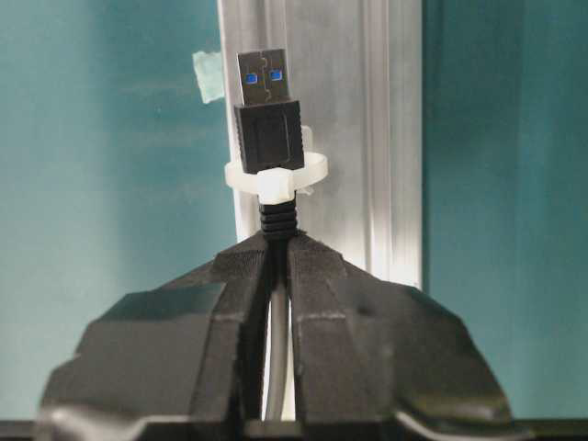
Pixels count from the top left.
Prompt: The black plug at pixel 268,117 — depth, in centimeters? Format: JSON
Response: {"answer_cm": 15.2}

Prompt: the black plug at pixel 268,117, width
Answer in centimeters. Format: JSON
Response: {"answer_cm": 1.6}

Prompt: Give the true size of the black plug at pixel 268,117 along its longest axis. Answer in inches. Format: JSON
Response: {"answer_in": 1.2}

